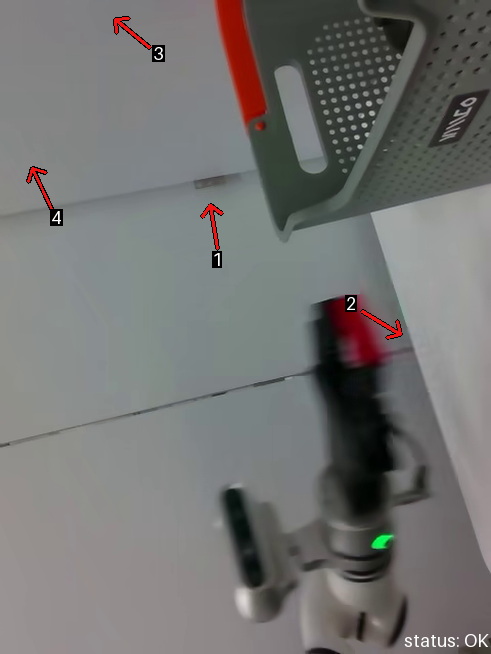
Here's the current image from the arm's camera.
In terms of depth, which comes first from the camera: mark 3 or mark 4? mark 3
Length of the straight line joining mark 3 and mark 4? 24.4 cm
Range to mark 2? 89.5 cm
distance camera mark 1 88.6 cm
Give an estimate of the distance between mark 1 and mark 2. 33.1 cm
